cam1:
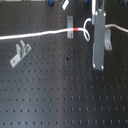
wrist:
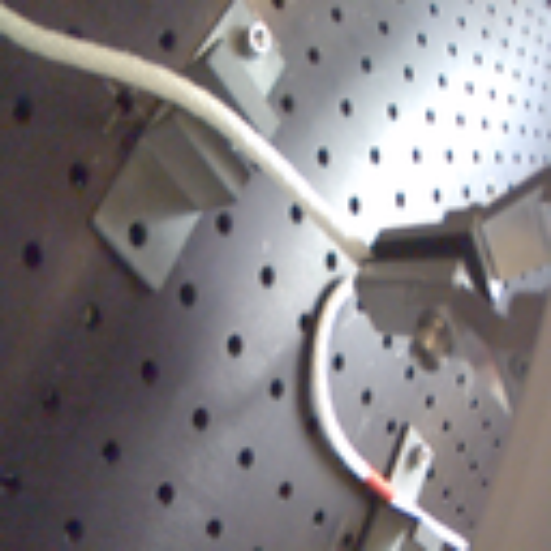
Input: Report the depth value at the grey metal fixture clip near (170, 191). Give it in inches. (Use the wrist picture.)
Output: 6 inches
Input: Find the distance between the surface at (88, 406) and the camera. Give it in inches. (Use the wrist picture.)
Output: 6 inches
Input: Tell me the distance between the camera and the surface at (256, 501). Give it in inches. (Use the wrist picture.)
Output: 7 inches
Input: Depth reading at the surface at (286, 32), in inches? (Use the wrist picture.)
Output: 7 inches
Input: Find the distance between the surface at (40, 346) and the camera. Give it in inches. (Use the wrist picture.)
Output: 5 inches
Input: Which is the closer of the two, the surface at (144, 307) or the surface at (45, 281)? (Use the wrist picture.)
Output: The surface at (45, 281)
